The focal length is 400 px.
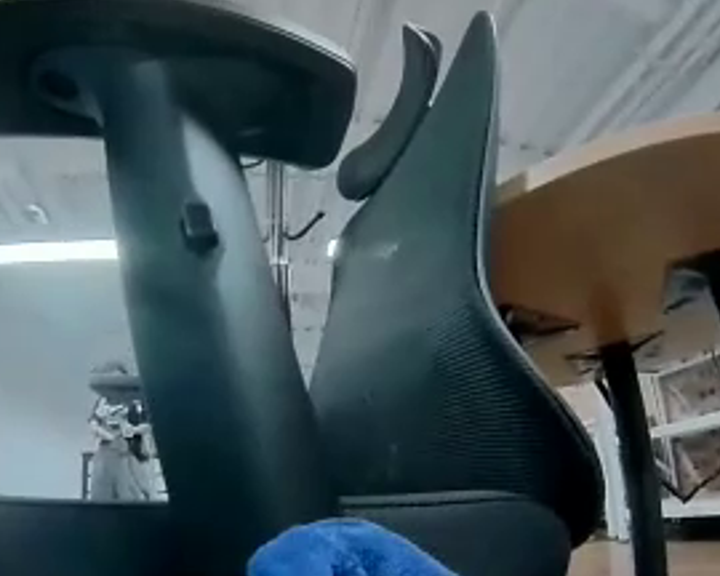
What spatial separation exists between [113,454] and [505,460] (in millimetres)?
2952

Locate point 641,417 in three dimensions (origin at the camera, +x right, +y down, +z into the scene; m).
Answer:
(0.600, 0.239, 0.741)

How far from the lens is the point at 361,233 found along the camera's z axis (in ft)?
2.15

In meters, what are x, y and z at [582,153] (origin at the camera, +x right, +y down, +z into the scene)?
(0.198, -0.126, 0.350)

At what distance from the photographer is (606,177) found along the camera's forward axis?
1.162 ft

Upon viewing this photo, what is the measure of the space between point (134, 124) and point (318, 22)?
249.4cm

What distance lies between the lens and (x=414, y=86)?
59.0 centimetres

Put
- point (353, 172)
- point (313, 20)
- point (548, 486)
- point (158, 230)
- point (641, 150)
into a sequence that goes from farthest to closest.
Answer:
point (313, 20)
point (353, 172)
point (641, 150)
point (548, 486)
point (158, 230)

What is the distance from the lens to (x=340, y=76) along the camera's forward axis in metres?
0.20

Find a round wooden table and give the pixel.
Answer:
[686, 220]

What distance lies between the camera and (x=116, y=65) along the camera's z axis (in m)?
0.16

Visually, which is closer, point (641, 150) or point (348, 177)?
point (641, 150)

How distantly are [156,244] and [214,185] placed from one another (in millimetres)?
33

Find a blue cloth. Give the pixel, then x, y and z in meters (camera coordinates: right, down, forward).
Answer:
(340,569), at (-0.004, 0.076, 0.092)

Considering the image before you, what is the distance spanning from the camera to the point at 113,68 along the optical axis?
0.520ft

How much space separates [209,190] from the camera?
0.15 m

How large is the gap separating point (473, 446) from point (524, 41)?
103.72 inches

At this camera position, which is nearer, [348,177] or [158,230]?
[158,230]

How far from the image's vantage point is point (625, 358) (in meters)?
0.79
